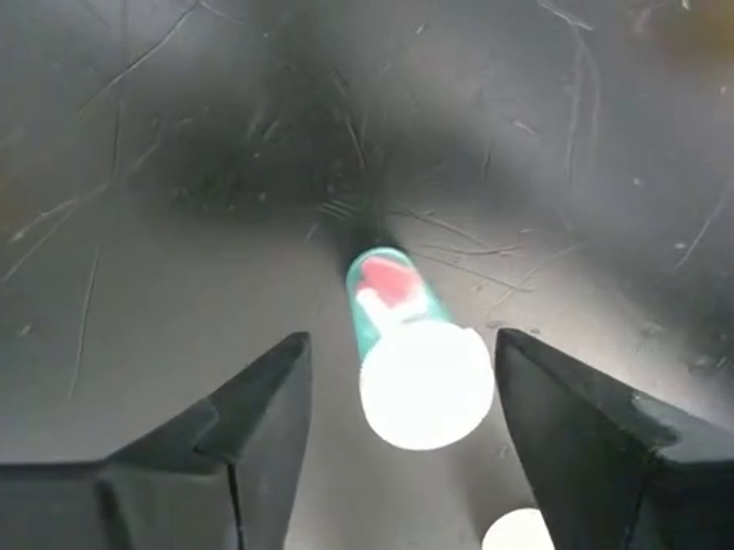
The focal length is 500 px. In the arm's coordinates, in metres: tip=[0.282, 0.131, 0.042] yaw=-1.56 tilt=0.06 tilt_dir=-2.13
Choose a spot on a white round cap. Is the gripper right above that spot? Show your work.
White round cap: at (425, 373)
Spot straight below the gripper: (414, 357)
Offset right in the picture ≈ -0.001 m
Offset up in the picture ≈ 0.008 m, after correcting for the viewing angle (in raw pixels, the point is below the landing spot)
Picture right, in the arm's axes = (cos(yaw), sin(yaw)) = (cos(-1.56), sin(-1.56)) = (0.011, -1.000)
Picture up, in the arm's axes = (-sin(yaw), cos(yaw)) = (1.000, 0.011)
Move = offset right · picture right + offset up · picture up = -0.001 · (0.011, -1.000) + 0.008 · (1.000, 0.011) = (0.008, 0.001) m
Target = tip + move = (0.282, 0.131) + (0.008, 0.001) = (0.290, 0.132) m
Distance to move = √(0.008² + 0.001²) = 0.008 m
Lined up (within 0.02 m)? 0.008 < 0.02, so yes
